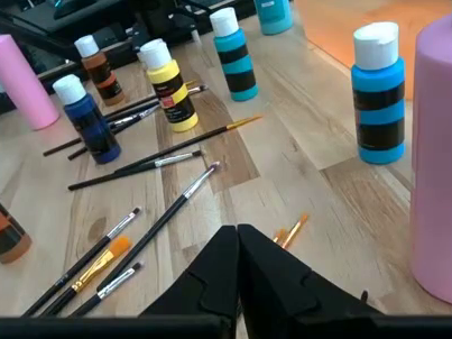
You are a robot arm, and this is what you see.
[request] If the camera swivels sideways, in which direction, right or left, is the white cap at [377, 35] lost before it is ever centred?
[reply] Left.
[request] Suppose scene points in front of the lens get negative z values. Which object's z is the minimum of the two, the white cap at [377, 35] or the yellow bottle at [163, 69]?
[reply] The yellow bottle.
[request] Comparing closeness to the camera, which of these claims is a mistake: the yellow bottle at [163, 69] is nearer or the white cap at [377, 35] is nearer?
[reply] The yellow bottle is nearer.
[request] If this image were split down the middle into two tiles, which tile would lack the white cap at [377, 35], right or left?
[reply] Left.
